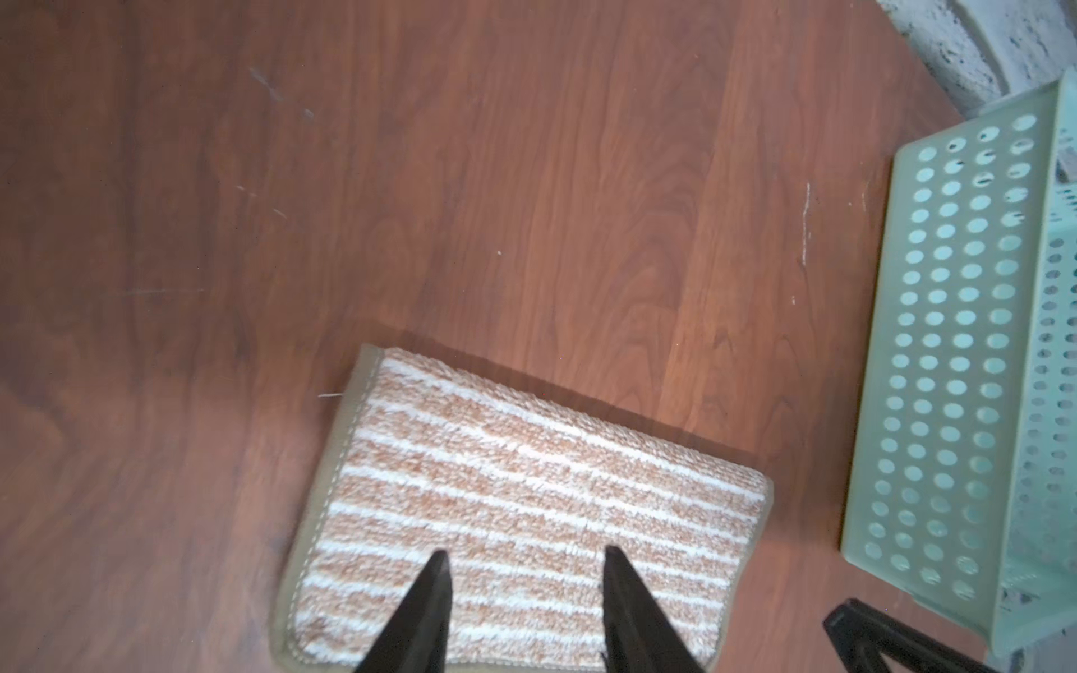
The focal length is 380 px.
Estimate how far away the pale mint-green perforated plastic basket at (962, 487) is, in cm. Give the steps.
Physical span ≈ 30.8 cm
Edges: (959, 125), (959, 622)
Span in pixels = 622 − 125 = 497 px
Distance = focal length × physical span / span in pixels = 380 × 30.8 / 497 = 23.5 cm
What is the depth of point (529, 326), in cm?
17.8
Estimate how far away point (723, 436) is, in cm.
23.4
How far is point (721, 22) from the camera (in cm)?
22.0
